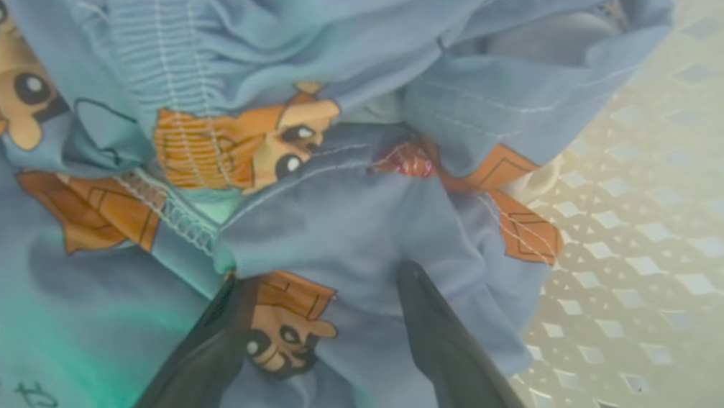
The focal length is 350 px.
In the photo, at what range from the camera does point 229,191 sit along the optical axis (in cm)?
7.6

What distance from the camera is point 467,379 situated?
67 millimetres

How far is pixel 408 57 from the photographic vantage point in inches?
2.79

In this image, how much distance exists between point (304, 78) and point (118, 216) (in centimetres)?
5.5

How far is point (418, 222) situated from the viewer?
0.092 meters

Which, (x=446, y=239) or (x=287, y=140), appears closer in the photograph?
(x=287, y=140)

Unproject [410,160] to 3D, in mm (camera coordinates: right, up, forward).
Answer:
(12, 11, 91)

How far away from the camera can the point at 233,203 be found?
8.1cm

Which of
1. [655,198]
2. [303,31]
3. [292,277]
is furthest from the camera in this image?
[655,198]

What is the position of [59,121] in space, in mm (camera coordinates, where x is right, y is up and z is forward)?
(-65, 18, 70)

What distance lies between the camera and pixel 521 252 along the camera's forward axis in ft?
0.355

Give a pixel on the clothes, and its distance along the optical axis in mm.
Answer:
(325, 52), 63 mm

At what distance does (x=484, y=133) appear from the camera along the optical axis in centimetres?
8.5

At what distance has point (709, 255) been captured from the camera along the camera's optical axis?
0.107 metres

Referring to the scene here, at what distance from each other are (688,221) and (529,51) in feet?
0.257

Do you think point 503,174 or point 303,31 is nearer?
point 303,31

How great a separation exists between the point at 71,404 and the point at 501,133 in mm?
112

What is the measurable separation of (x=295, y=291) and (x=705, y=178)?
12.1 centimetres
